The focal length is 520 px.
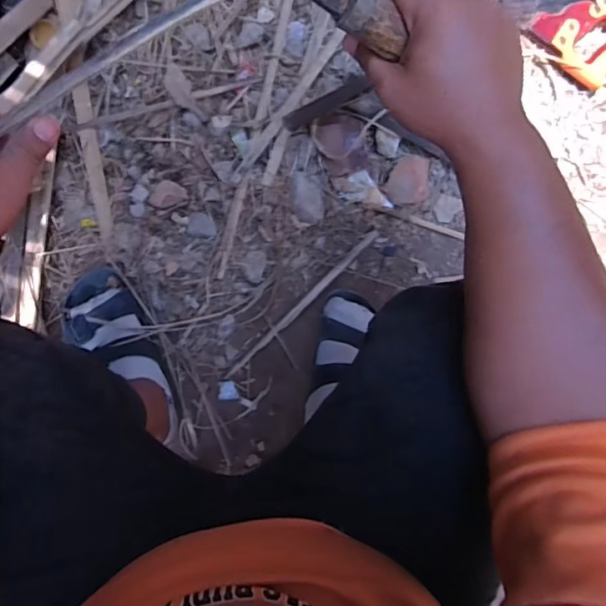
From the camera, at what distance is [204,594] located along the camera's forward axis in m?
0.33

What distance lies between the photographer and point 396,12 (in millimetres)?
332

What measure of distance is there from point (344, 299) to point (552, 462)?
1.642 ft

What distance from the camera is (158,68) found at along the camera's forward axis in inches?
29.84

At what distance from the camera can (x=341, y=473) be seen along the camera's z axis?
42.4 centimetres

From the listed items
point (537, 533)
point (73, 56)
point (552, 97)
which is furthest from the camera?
point (552, 97)

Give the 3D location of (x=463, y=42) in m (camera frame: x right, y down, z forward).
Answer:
(0.101, -0.164, 0.324)

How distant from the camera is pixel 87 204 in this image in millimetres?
742

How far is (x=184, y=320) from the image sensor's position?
2.516 ft

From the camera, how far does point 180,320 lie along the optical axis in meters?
0.76

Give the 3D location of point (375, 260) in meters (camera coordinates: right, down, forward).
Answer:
(0.114, -0.068, 0.817)

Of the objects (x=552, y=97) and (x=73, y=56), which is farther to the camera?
(x=552, y=97)

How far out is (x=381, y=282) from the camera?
823mm

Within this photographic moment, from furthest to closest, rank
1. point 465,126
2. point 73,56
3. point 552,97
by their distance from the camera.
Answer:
point 552,97 → point 73,56 → point 465,126

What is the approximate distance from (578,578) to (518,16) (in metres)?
0.80

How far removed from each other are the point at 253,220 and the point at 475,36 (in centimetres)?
47.2

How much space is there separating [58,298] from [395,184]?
20.61 inches

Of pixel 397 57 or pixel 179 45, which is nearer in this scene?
pixel 397 57

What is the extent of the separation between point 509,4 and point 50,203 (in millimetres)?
736

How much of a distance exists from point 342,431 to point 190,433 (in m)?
0.42

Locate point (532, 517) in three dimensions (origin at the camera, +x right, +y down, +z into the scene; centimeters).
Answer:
(13.3, 12.4, 29.9)

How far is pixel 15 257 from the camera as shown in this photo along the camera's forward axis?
0.71 m

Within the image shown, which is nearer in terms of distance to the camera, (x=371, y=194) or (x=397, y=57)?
(x=397, y=57)
